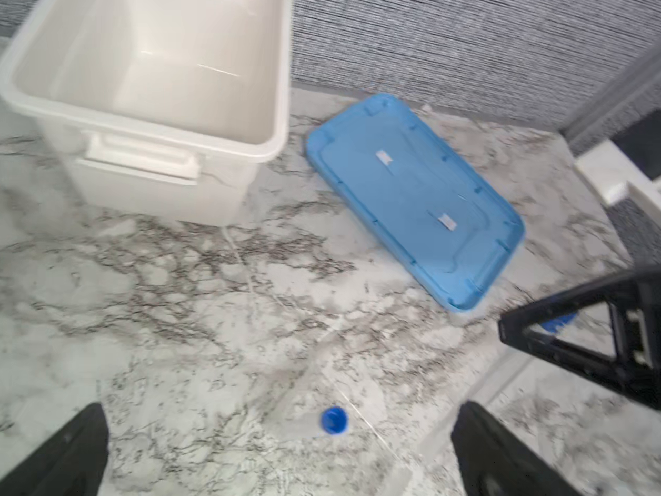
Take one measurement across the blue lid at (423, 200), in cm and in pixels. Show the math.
Physical size ≈ 33.6 cm
Opposite edges: (340, 114), (496, 276)
Apparent size = √((496 - 340)² + (276 - 114)²) = 225 px
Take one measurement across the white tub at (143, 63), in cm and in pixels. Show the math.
Physical size ≈ 24.1 cm
Opposite edges: (20, 27), (288, 113)
Apparent size = √((288 - 20)² + (113 - 27)²) = 281 px
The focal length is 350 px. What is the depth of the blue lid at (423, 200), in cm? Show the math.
Depth = focal length · physical size / apparent size = 350 · 33.6 / 225 = 52.3 cm
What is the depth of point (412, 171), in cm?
58.5
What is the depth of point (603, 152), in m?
0.20
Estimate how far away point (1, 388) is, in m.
0.32
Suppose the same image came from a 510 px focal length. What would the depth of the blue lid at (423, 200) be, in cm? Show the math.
Depth = focal length · physical size / apparent size = 510 · 33.6 / 225 = 76.2 cm
